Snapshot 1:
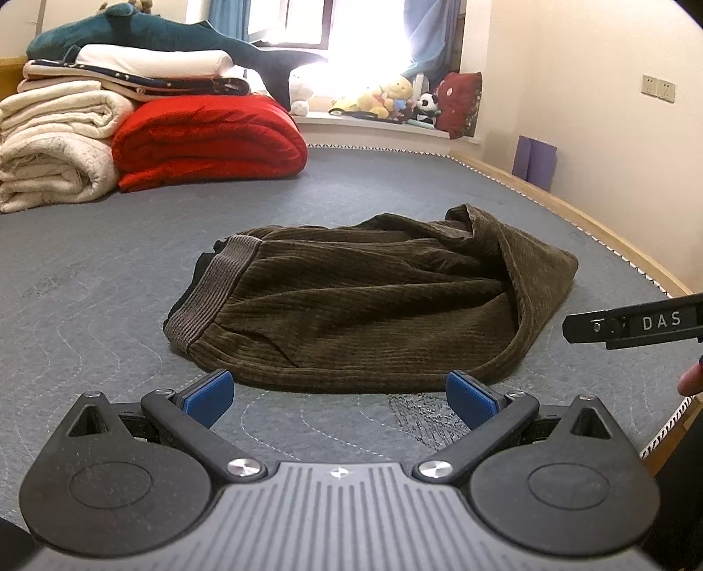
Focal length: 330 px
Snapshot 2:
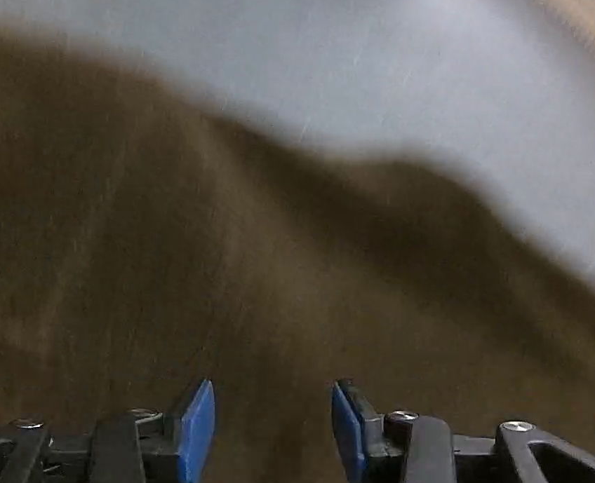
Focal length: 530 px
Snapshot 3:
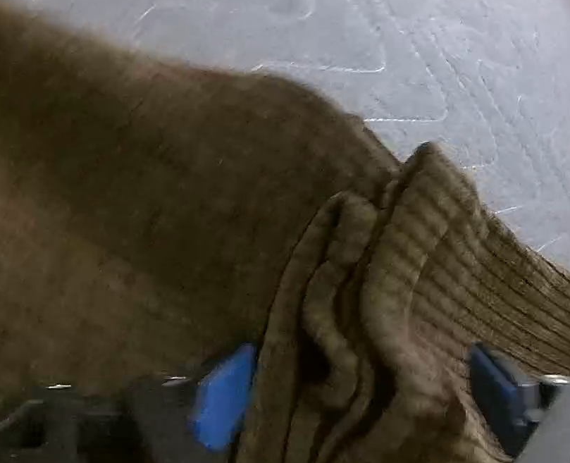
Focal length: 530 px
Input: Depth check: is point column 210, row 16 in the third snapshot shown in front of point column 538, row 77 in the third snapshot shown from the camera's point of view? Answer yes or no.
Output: yes
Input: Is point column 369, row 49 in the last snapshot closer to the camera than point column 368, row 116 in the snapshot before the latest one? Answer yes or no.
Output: yes
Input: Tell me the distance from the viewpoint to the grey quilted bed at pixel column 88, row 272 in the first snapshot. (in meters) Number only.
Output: 0.448
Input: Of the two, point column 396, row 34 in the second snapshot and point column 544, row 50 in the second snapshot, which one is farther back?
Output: point column 544, row 50 in the second snapshot
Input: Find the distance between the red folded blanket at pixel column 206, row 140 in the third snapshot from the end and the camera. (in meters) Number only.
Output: 0.824
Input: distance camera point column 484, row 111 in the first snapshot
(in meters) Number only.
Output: 1.491
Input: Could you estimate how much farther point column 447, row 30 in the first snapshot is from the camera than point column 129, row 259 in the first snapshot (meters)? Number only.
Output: 1.032
